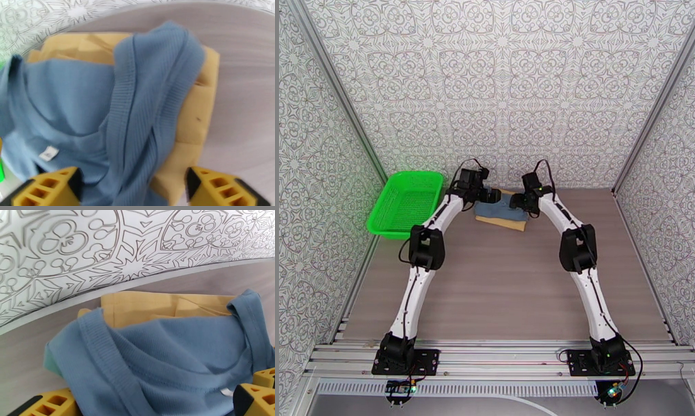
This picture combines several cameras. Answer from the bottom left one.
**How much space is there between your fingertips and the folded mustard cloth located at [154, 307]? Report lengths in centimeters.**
11.1 cm

